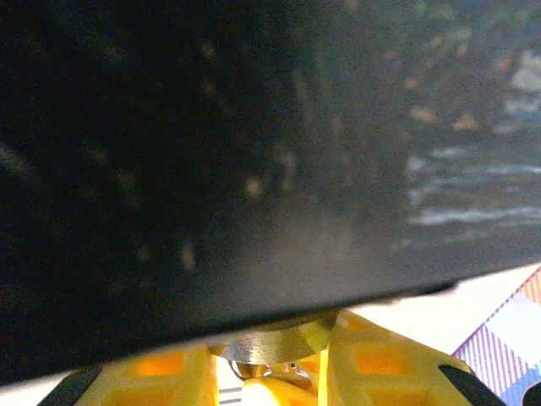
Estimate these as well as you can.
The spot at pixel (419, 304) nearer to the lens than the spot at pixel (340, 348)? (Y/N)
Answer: N
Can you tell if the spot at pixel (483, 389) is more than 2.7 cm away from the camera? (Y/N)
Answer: Y
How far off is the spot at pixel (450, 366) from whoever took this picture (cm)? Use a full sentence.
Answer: The distance between the lens and the spot at pixel (450, 366) is 6.2 cm.
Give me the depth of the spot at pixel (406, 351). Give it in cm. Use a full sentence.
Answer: The depth of the spot at pixel (406, 351) is 6.8 cm.
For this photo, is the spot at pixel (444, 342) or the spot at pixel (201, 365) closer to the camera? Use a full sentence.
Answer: The spot at pixel (444, 342) and the spot at pixel (201, 365) differ in depth, and the closer of them is the spot at pixel (201, 365).
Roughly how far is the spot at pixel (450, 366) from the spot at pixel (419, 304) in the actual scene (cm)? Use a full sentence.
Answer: distance from the spot at pixel (450, 366) to the spot at pixel (419, 304) is roughly 38.9 cm
